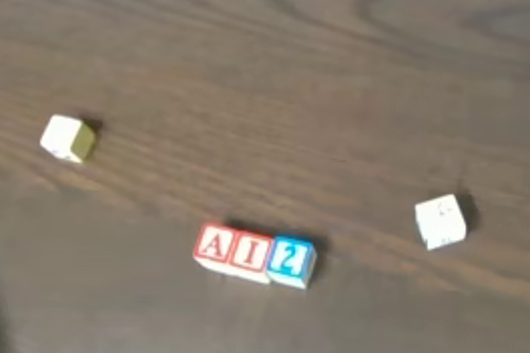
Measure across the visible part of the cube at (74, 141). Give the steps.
Real size ≈ 4.4 cm
Edge pixels: (46, 127), (91, 150)
Size in the image = √((91 - 46)² + (150 - 127)²) = 51 px
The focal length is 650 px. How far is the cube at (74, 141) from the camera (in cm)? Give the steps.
Depth = focal length × real size / size in the image = 650 × 4.4 / 51 = 56.1 cm
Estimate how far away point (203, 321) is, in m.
0.528
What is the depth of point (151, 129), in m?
0.608
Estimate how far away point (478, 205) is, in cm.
51.9
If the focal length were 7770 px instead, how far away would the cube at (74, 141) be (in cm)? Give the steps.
Depth = focal length × real size / size in the image = 7770 × 4.4 / 51 = 670.4 cm
